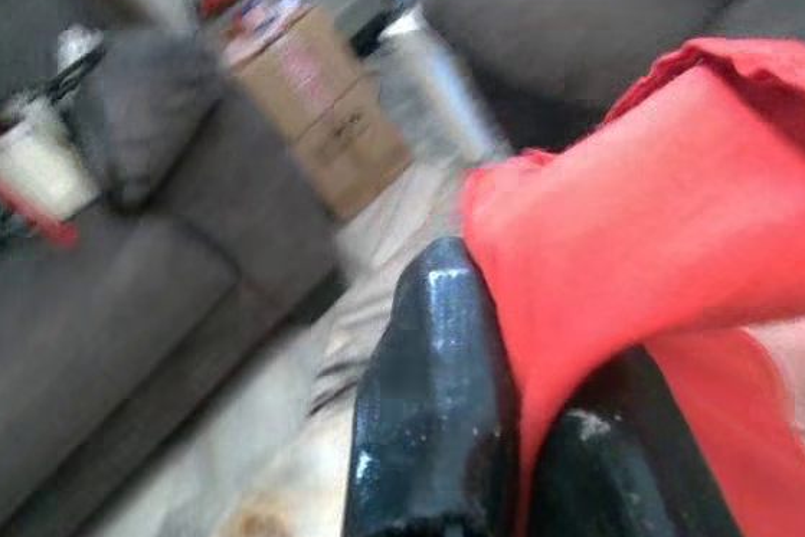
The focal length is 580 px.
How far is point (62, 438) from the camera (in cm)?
92.8
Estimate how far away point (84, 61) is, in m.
1.066
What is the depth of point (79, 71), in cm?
105.2
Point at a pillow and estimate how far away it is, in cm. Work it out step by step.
Position in the image: (143, 102)
Edge pixels: (93, 173), (184, 39)
Size in pixels = √((184 - 93)² + (173 - 39)²) = 162 px
True size ≈ 24.8 cm
Distance from the camera = focal length × true size / size in pixels = 580 × 24.8 / 162 = 88.8 cm
